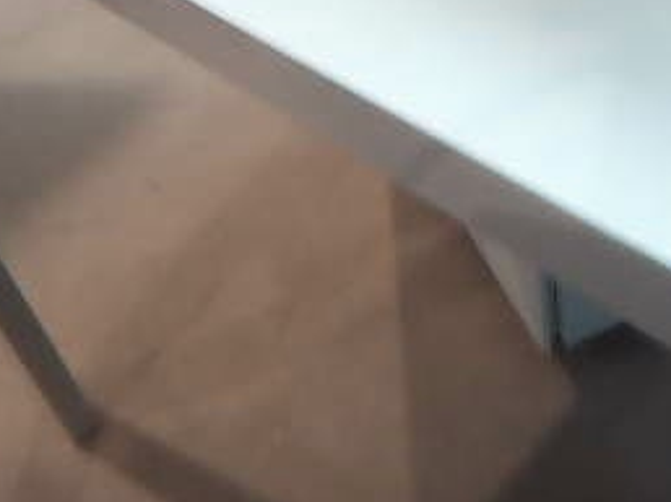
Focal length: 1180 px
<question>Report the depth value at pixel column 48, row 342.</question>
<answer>roughly 40.9in</answer>
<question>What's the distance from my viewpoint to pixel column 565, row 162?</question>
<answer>roughly 9.1in</answer>
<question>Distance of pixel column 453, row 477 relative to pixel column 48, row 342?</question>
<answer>roughly 14.4in</answer>
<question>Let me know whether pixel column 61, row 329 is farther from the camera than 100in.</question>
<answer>nope</answer>
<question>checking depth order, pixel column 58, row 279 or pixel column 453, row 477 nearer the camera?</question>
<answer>pixel column 453, row 477</answer>
